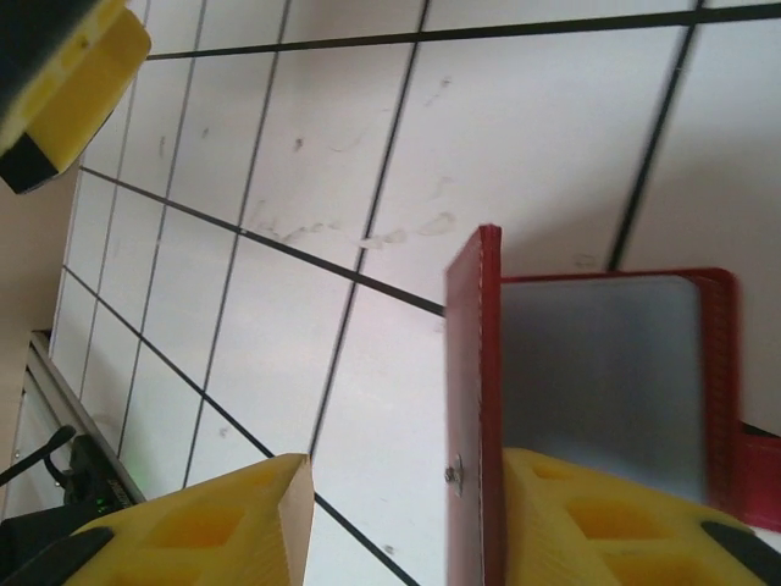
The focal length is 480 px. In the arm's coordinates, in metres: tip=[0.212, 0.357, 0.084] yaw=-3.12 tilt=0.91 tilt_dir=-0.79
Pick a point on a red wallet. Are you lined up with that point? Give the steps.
Red wallet: pixel (598, 366)
Where the gripper would land if it went straight down: (556, 435)
Offset right in the image ≈ 0.014 m
Offset up in the image ≈ 0.021 m
Image right, in the arm's axes = (cos(yaw), sin(yaw)) = (cos(-3.12), sin(-3.12)) = (-1.000, -0.022)
Image up, in the arm's axes = (-sin(yaw), cos(yaw)) = (0.022, -1.000)
Move = offset right · image right + offset up · image up = 0.014 · (-1.000, -0.022) + 0.021 · (0.022, -1.000) = (-0.014, -0.021) m
New position = tip + move = (0.212, 0.357) + (-0.014, -0.021) = (0.198, 0.336) m
Length of the move = √((-0.014)² + (-0.021)²) = 0.025 m
Lined up (within 0.02 m)? 0.025 ≥ 0.02, so no
